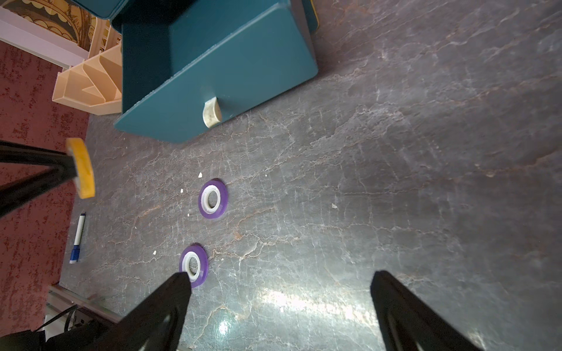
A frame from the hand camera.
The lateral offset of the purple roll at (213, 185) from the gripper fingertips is 9.7 cm left.
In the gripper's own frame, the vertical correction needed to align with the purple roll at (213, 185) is 6.1 cm down.
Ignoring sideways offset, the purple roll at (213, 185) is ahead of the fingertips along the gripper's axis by 19.2 cm.
